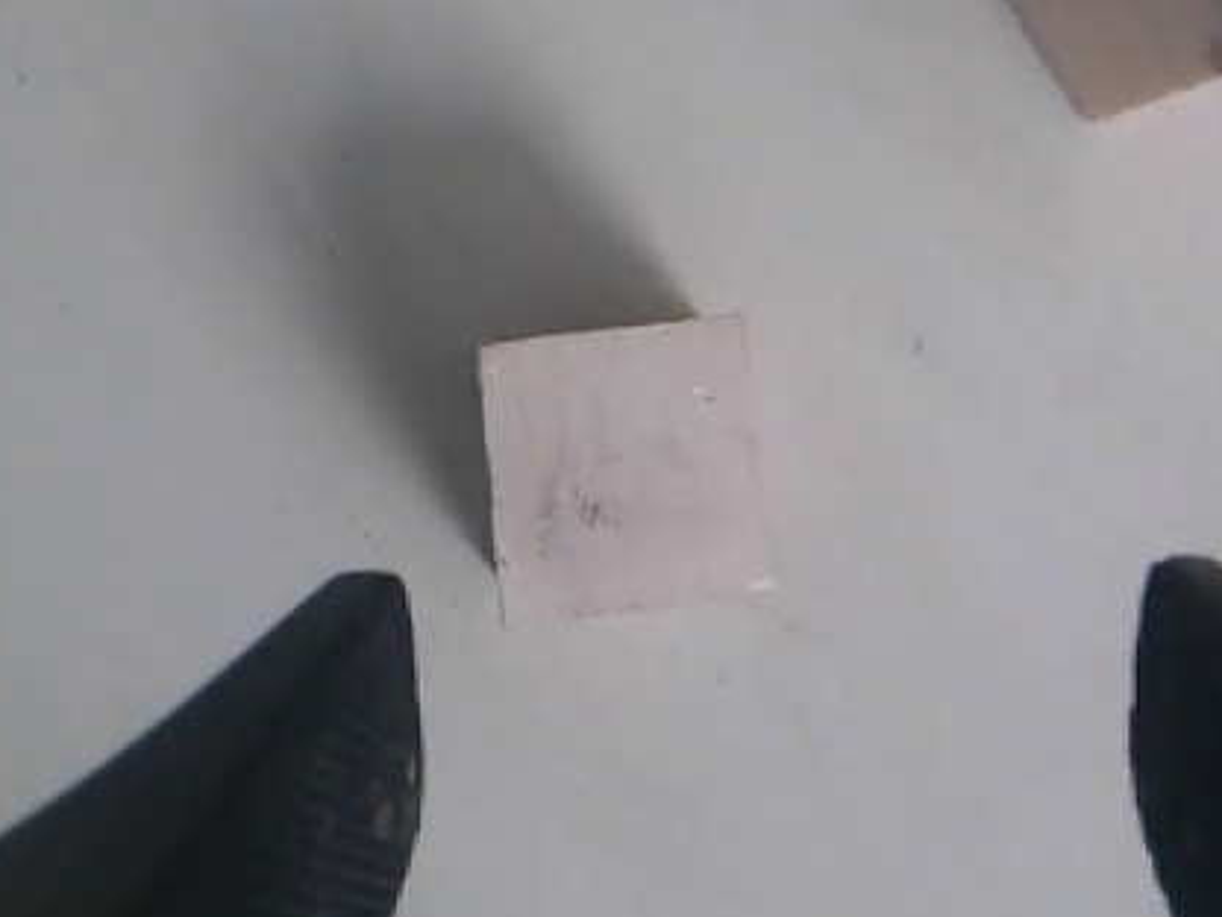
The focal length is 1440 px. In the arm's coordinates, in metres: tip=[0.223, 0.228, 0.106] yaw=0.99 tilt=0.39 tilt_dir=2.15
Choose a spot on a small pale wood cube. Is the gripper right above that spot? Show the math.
Small pale wood cube: pixel (618, 430)
Spot straight below the gripper: (661, 501)
Error right in the picture ≈ -0.007 m
Error up in the picture ≈ 0.010 m
Picture right, in the arm's axes = (cos(yaw), sin(yaw)) = (cos(0.99), sin(0.99)) = (0.549, 0.836)
Picture up, in the arm's axes = (-sin(yaw), cos(yaw)) = (-0.836, 0.549)
Move = error right × picture right + error up × picture up = -0.007 × (0.549, 0.836) + 0.010 × (-0.836, 0.549) = (-0.012, 0.000) m
Target = tip + move = (0.223, 0.228) + (-0.012, 0.000) = (0.211, 0.228) m
Length of the move = √((-0.012)² + 0.000²) = 0.012 m
Lined up (within 0.02 m)? 0.012 < 0.02, so yes
